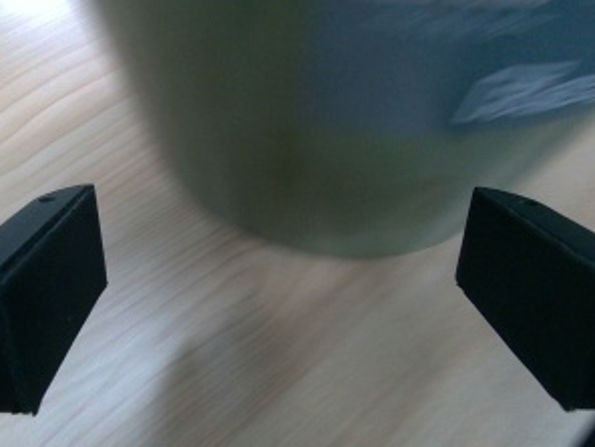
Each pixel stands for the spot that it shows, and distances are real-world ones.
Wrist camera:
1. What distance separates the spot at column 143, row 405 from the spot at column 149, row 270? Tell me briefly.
That's roughly 0.043m.
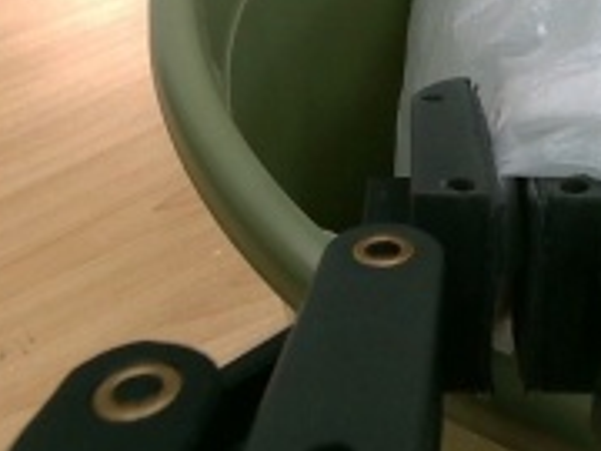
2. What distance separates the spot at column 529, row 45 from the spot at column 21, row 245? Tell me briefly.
That's roughly 0.286m.
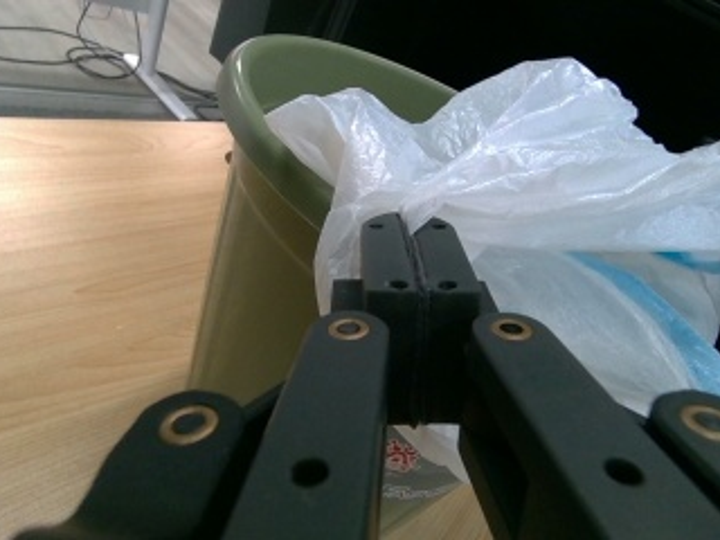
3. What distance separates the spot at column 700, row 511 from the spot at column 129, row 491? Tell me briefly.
That's roughly 0.056m.
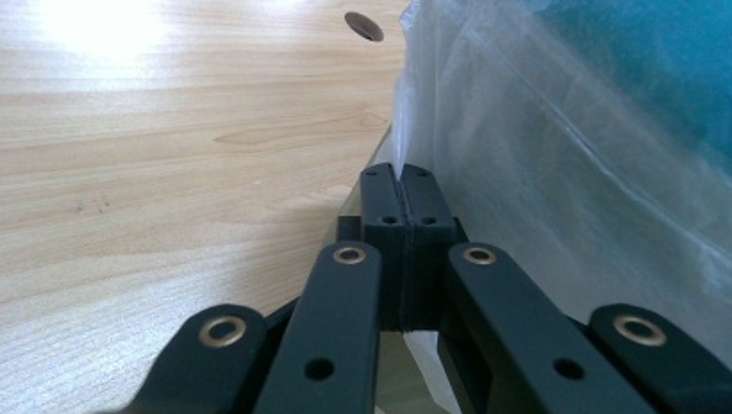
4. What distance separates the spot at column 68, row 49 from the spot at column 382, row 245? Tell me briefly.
That's roughly 0.250m.
